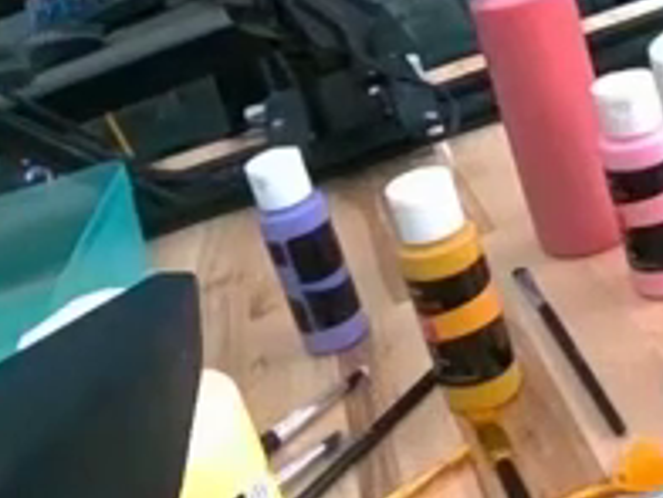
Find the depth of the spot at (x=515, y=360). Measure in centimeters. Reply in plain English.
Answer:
Relative to the camera, the spot at (x=515, y=360) sits at a depth of 48.1 cm.
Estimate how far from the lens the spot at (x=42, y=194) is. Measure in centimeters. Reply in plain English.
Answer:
Measured from the camera, the spot at (x=42, y=194) is 68.8 cm away.
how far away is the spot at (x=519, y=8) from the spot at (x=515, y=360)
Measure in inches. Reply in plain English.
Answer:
Straight-line distance, the spot at (x=515, y=360) to the spot at (x=519, y=8): 6.3 in.
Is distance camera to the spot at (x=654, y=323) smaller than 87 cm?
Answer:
Yes
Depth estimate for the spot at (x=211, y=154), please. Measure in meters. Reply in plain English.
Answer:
Relative to the camera, the spot at (x=211, y=154) sits at a depth of 0.892 m.
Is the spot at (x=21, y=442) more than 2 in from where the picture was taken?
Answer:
Yes
